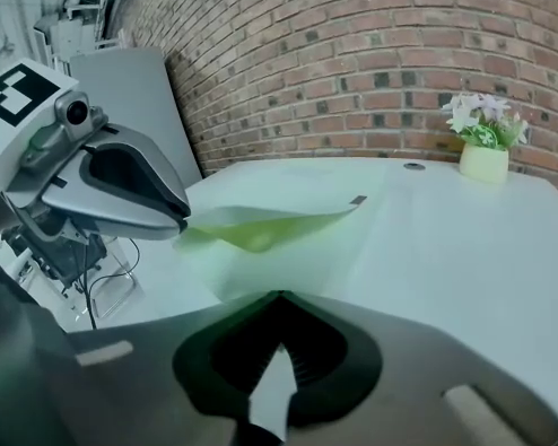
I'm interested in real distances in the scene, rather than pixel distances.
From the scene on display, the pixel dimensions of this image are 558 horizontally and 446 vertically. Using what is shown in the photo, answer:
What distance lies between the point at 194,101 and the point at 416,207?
3.453 ft

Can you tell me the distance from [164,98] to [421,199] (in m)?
1.134

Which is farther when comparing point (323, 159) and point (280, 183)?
point (323, 159)

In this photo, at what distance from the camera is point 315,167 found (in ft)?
1.622

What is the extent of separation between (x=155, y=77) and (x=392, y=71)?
104.6cm

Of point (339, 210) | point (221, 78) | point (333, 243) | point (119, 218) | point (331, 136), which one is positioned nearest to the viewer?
point (119, 218)

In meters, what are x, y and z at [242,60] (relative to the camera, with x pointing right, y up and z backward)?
(-0.143, 0.624, -0.487)

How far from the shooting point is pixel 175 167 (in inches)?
32.72

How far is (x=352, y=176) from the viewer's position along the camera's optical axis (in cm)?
39.4

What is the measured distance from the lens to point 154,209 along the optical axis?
0.320ft

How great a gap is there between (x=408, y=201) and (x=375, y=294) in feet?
0.665

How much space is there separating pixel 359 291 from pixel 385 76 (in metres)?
0.539

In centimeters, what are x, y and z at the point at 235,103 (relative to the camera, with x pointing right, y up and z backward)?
(-19.0, 51.6, -62.7)

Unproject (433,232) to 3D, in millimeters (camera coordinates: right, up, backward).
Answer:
(222, -17, -198)

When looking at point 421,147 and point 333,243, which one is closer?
point 333,243

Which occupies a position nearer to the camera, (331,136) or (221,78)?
(331,136)

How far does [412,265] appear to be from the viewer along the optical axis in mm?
172

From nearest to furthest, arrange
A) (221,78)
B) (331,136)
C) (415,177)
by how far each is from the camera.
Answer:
1. (415,177)
2. (331,136)
3. (221,78)

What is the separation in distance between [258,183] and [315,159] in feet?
0.752

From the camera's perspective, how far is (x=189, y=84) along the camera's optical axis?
2.226 ft

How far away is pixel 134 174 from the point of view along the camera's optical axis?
11.3 centimetres

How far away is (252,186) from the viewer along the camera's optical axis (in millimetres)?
482

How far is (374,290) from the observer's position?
16.5 centimetres
